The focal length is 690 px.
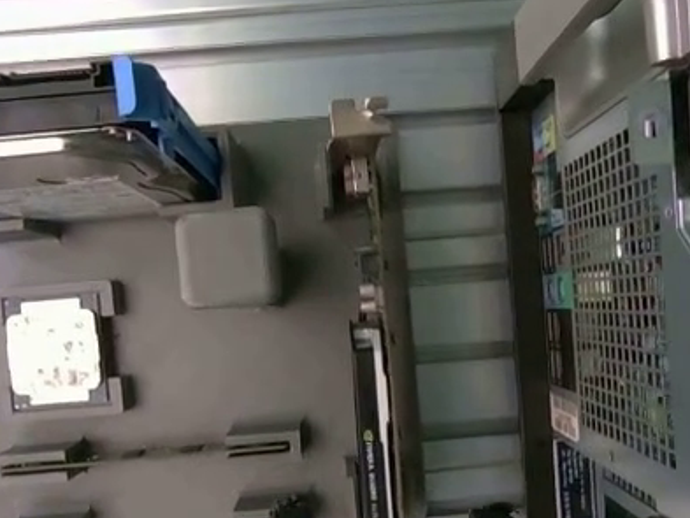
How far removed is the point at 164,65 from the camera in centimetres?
35.7

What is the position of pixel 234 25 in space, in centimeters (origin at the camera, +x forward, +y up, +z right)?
(35.8, 11.6, -5.5)

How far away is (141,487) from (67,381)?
0.064m

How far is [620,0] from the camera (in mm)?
215

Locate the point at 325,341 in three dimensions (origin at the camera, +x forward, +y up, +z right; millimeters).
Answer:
(343, -41, -10)

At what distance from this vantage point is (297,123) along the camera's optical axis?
0.351m

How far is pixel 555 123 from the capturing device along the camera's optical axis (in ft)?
0.992

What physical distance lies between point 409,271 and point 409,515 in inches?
4.72

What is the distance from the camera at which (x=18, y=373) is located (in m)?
0.324

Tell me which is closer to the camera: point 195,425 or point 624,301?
point 624,301

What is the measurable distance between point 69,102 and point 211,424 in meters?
0.189

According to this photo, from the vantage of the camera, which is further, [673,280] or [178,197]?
[178,197]

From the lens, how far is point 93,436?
1.103ft

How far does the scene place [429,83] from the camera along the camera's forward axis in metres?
0.354

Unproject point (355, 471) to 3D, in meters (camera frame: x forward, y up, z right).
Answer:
(0.302, -0.095, 0.005)

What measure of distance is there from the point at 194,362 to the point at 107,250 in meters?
0.069

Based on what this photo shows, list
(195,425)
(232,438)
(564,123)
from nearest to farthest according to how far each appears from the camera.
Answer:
(564,123) < (232,438) < (195,425)

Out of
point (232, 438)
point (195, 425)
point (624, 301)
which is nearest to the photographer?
point (624, 301)

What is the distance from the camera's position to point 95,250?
1.121 feet

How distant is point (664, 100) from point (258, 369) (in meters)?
0.219

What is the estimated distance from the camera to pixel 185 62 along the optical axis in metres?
0.357

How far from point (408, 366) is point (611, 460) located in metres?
0.115

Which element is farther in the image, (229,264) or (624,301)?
(624,301)
